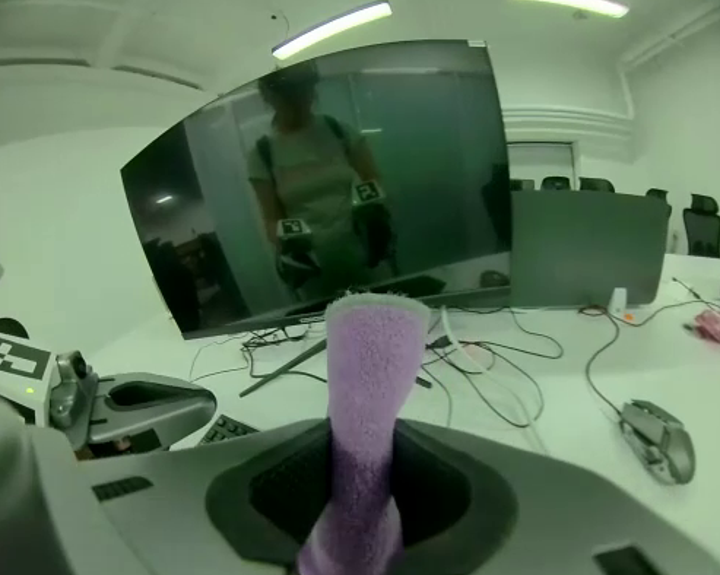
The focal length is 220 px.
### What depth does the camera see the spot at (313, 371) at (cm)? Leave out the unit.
38.4

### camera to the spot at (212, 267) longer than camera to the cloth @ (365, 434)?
Yes

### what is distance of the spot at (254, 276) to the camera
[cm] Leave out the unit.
33.1

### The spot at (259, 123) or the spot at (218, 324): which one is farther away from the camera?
spot at (218, 324)

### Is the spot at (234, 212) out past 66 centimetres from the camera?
No

